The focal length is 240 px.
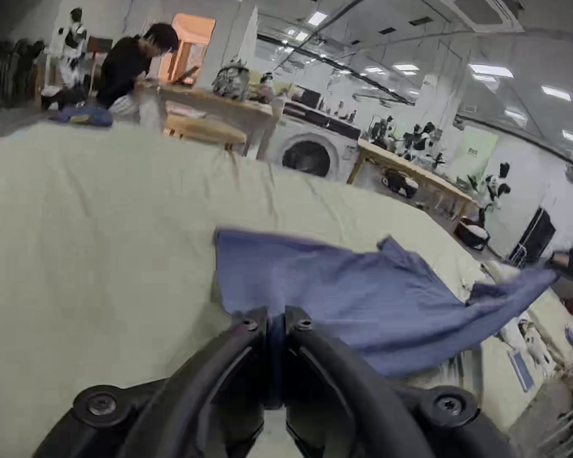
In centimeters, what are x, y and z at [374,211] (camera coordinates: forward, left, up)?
(94.8, -36.9, 6.7)

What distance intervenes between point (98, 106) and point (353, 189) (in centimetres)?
173.8

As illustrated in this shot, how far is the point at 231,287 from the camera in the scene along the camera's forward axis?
1.173 ft

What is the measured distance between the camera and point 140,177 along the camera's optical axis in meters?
0.511

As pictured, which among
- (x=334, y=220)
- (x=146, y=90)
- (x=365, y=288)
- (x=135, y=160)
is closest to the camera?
(x=365, y=288)

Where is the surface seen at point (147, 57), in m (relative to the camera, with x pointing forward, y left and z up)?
(1.088, 0.897, 1.101)

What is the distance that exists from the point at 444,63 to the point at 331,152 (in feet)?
21.621

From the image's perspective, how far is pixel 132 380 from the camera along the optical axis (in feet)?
0.628

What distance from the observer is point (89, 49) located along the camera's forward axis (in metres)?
2.562

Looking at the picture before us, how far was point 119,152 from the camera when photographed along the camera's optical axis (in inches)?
22.41

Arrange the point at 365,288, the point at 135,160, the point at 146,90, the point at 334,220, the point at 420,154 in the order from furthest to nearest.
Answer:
the point at 420,154, the point at 146,90, the point at 334,220, the point at 135,160, the point at 365,288

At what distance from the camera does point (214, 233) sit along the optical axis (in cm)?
46.2

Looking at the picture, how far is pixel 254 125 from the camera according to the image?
1563 millimetres

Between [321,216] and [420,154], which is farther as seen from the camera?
[420,154]

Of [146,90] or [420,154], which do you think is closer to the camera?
[146,90]

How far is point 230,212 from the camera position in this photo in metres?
0.550

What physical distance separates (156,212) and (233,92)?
135.4 cm

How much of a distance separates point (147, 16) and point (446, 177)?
7.803m

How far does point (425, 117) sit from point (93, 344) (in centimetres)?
759.2

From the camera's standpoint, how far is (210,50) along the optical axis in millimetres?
4579

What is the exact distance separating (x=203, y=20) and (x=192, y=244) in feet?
22.180

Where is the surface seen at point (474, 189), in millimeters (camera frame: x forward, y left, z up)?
(3384, -3381, 604)
